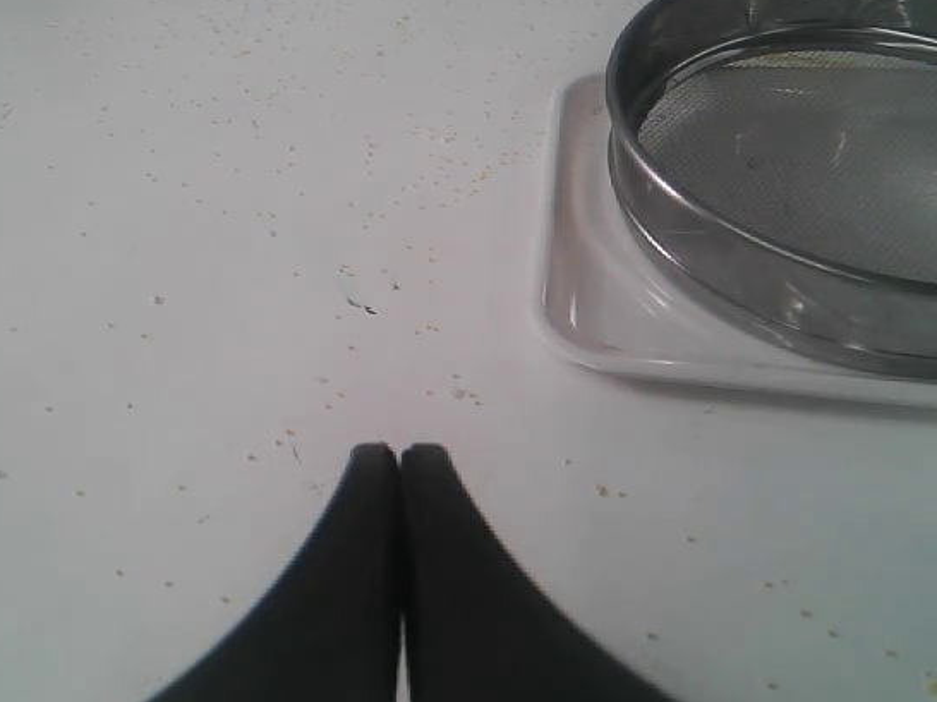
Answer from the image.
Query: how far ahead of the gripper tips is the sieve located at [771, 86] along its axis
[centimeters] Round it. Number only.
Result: 30
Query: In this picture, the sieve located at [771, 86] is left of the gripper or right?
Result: right
